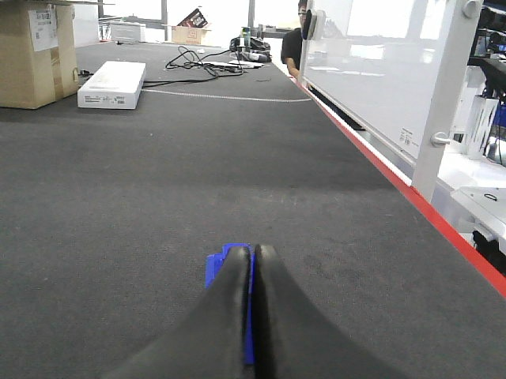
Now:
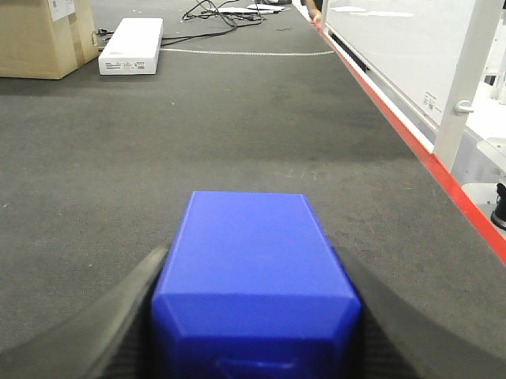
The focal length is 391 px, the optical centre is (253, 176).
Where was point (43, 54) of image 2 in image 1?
[21, 83]
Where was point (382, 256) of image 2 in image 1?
[367, 276]
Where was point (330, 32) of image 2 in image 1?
[308, 85]
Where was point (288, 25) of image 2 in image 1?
[267, 78]
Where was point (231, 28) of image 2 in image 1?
[212, 76]
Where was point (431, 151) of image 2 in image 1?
[409, 184]
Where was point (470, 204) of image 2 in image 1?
[453, 231]
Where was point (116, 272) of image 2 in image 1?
[75, 286]
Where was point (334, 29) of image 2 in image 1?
[312, 82]
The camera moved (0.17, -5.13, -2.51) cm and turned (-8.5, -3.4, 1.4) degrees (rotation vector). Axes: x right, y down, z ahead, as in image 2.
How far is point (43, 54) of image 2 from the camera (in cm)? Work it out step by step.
Match in image 1: (21, 83)
Lens distortion: small
Without the rotation = (21, 83) rotated by (8.5, 3.4, -1.4) degrees = (39, 29)
Parallax in y = 29 - 54 = -25 px
Pixels from centre = 29 - 176 = -147 px
Depth = (focal length * move down - pixels from centre * move ahead) / parallax = (391 * (-5.13) - (-147) * (-2.51)) / (-25) = (-2005.83 - 368.97) / (-25) = -2374.8 / (-25) = 95.0 cm
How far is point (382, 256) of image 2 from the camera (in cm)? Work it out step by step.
Match in image 1: (367, 276)
Lens distortion: small
Without the rotation = (367, 276) rotated by (8.5, 3.4, -1.4) degrees = (391, 214)
Parallax in y = 214 - 256 = -42 px
Pixels from centre = 214 - 176 = 38 px
Depth = (focal length * move down - pixels from centre * move ahead) / parallax = (391 * (-5.13) - 38 * (-2.51)) / (-42) = (-2005.83 - (-95.38)) / (-42) = -1910.45 / (-42) = 45.5 cm
